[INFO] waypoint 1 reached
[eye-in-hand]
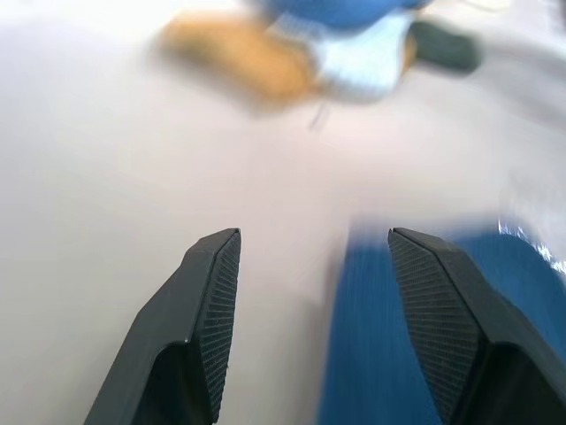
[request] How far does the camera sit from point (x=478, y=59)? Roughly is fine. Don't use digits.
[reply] eleven inches
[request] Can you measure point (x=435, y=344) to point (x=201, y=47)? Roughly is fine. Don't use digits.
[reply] eight inches
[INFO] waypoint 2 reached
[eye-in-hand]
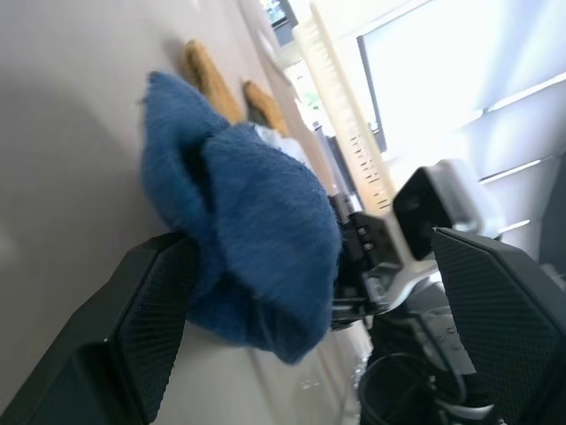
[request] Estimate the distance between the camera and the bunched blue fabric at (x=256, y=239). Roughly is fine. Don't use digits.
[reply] three inches
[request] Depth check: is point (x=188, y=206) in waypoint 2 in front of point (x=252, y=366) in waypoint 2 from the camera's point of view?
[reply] yes
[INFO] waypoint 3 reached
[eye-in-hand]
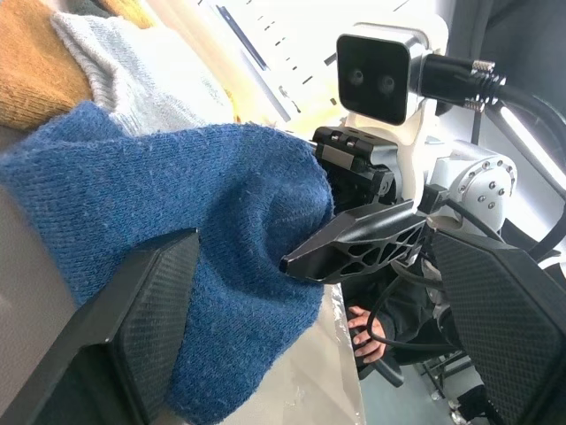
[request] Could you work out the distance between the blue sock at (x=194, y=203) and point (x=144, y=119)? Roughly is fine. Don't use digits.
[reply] three inches
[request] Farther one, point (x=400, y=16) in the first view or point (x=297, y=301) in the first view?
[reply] point (x=400, y=16) in the first view
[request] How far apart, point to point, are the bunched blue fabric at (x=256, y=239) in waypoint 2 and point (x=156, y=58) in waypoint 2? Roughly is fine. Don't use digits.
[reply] six inches
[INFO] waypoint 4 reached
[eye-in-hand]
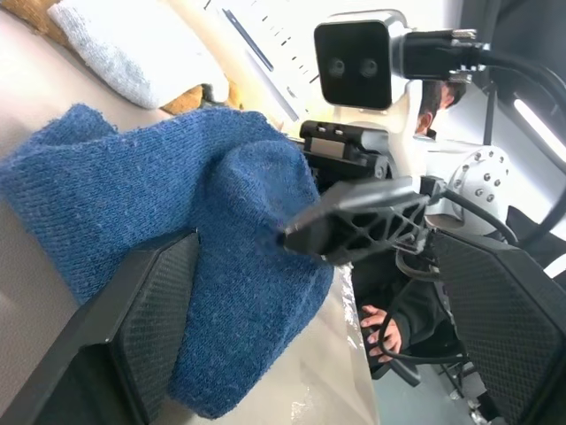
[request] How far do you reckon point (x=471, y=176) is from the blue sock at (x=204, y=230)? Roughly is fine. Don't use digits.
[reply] eight inches
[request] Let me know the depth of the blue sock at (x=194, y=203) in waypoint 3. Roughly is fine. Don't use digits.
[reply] four inches
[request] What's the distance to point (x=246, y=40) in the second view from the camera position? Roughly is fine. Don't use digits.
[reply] sixteen inches
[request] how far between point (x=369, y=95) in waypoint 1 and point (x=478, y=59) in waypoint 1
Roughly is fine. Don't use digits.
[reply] five inches
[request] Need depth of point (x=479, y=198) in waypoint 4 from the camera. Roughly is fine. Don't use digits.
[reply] nine inches
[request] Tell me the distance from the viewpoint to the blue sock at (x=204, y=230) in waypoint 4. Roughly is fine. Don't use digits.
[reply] four inches
